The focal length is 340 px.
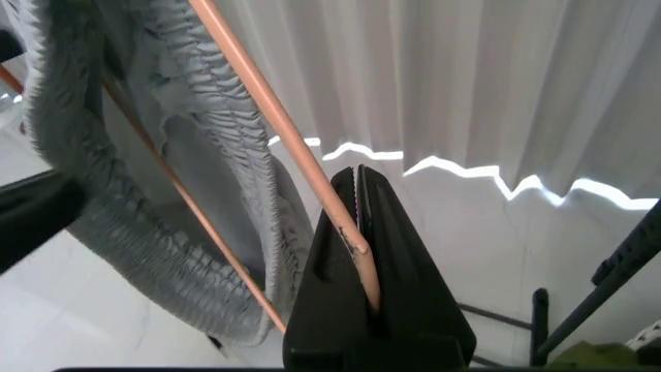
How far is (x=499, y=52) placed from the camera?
1.001 m

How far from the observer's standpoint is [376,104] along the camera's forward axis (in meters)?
1.355

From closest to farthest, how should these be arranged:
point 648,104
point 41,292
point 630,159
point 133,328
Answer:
point 648,104 < point 630,159 < point 133,328 < point 41,292

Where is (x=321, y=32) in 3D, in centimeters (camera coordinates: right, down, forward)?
(-2.1, -55.9, 120.4)

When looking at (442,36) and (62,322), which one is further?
(62,322)

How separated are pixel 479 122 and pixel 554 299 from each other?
25.02 inches

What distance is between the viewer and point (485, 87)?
3.621 feet

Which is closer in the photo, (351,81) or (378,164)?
(351,81)

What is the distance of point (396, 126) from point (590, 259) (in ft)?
2.711

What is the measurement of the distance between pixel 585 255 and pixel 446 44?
0.840m

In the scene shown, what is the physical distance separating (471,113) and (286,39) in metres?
0.740

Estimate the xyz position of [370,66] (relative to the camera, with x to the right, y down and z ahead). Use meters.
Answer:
(0.157, -0.443, 1.227)

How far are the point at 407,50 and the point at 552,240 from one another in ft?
2.735

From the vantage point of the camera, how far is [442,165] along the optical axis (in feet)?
4.741

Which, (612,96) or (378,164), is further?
(378,164)

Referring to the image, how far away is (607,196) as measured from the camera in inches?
47.21

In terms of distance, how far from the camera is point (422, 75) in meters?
1.177

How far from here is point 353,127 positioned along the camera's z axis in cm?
152.9

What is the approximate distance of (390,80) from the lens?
124.2 centimetres

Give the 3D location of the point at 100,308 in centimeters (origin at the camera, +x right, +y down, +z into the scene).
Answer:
(-95.2, 51.0, 138.6)

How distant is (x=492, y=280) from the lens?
112.1cm

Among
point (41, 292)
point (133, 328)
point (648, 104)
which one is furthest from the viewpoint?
point (41, 292)

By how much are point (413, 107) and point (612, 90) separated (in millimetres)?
594
